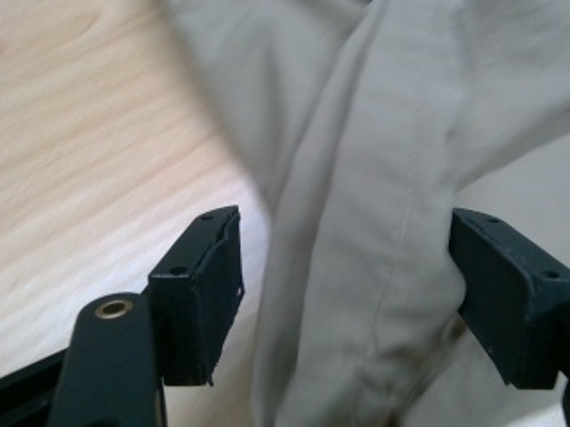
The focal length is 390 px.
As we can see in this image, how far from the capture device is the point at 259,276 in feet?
0.386

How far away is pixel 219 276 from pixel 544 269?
2.48 inches

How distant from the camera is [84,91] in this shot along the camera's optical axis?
0.557 ft

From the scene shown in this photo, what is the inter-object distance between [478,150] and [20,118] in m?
0.182

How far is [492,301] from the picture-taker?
0.250ft

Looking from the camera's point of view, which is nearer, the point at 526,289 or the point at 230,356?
the point at 526,289

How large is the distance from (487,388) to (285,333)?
0.053 metres

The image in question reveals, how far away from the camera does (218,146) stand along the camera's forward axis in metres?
0.156

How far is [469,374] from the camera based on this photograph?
95 millimetres

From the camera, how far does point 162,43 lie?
183mm

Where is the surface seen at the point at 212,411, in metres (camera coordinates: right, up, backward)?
(-0.021, -0.058, -0.114)

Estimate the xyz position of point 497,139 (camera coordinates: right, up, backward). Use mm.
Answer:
(81, 28, -142)

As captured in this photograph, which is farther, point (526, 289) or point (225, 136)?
point (225, 136)

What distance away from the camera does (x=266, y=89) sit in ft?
0.514

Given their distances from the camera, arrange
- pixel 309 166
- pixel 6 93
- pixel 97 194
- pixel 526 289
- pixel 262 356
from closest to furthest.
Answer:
1. pixel 526 289
2. pixel 262 356
3. pixel 309 166
4. pixel 97 194
5. pixel 6 93

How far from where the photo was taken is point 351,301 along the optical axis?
95mm

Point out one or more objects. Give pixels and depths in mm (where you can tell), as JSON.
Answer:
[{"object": "fabric", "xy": [357, 267]}, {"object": "bare desk", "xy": [43, 152], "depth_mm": 156}]

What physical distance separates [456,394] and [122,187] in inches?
5.10
